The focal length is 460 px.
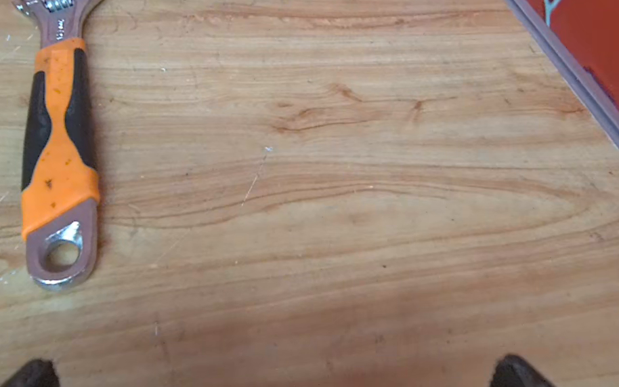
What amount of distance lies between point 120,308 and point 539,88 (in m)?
0.253

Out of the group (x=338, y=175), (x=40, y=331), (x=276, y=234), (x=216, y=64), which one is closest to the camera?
(x=40, y=331)

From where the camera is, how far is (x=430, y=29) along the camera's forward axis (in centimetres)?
29.5

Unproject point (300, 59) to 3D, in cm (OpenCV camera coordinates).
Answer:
(-0.6, -7.4, 25.9)

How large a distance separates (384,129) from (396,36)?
0.081 metres

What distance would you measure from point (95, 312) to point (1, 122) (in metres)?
0.103

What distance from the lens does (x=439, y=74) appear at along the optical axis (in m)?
0.270

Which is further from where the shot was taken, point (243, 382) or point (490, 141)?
point (490, 141)

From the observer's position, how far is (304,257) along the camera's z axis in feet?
0.624

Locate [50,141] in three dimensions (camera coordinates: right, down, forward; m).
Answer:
(-0.109, -0.021, 0.182)

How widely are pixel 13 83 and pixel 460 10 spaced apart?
282 mm

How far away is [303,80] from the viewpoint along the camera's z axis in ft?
0.813

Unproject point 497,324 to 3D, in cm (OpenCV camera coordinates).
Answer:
(7.1, 4.5, 19.0)

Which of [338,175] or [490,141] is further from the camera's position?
[490,141]

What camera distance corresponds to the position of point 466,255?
0.204 metres

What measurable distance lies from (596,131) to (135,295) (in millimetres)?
252

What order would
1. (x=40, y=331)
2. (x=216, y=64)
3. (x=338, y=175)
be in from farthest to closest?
(x=216, y=64)
(x=338, y=175)
(x=40, y=331)

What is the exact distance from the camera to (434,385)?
17.3 centimetres

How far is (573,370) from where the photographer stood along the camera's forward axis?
18.5cm

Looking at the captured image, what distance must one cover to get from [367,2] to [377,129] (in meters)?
0.112

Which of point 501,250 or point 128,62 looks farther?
point 128,62

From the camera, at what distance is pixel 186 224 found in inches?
7.44

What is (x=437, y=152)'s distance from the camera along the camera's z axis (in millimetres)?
235
